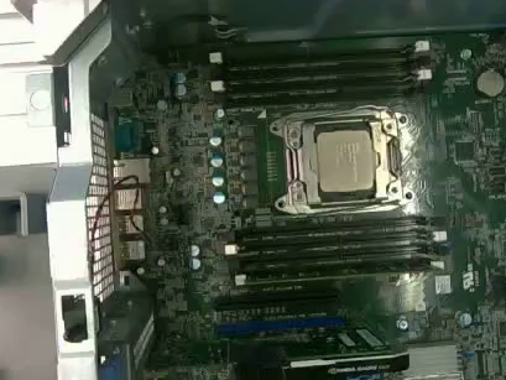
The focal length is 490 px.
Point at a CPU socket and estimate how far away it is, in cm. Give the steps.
Pixel: (342, 154)
Opposite edges: (286, 164), (399, 156)
Size in pixels = √((399 - 286)² + (164 - 156)²) = 113 px
Physical size ≈ 8.3 cm
Distance = focal length · physical size / size in pixels = 490 · 8.3 / 113 = 36.0 cm
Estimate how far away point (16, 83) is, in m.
0.38
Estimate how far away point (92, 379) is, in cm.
20.2
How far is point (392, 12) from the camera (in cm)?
31.8
